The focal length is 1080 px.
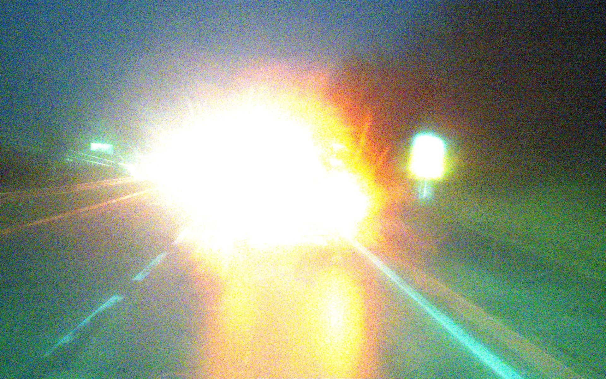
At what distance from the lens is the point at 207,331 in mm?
10145

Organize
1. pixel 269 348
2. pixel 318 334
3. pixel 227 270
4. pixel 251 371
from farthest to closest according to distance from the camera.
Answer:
pixel 227 270 → pixel 318 334 → pixel 269 348 → pixel 251 371

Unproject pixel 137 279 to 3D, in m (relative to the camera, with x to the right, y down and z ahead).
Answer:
(-2.13, 1.22, 14.14)

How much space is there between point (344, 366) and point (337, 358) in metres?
0.16

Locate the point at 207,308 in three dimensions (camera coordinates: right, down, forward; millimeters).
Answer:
(-975, 1265, 11248)

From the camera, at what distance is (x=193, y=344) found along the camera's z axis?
9.14m

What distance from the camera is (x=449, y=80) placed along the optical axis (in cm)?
3984

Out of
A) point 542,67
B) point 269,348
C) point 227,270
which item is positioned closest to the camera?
point 269,348

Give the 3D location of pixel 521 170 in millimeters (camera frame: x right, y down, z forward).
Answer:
(7549, -506, 37037)

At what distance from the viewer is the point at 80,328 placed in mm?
9792

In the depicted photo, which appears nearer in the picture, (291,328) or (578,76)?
(291,328)

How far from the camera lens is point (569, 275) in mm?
14756

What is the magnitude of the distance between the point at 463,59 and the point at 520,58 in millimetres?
2187

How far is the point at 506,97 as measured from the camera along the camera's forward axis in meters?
39.5

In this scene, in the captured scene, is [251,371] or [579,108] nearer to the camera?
[251,371]

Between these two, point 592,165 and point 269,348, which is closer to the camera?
point 269,348

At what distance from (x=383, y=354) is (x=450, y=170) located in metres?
31.8

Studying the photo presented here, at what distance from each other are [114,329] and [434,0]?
105 feet

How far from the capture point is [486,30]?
39.3 m

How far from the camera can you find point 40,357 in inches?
327

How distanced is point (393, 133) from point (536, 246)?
68.6 feet

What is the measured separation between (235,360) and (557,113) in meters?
30.1

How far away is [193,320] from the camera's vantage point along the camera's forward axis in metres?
10.7
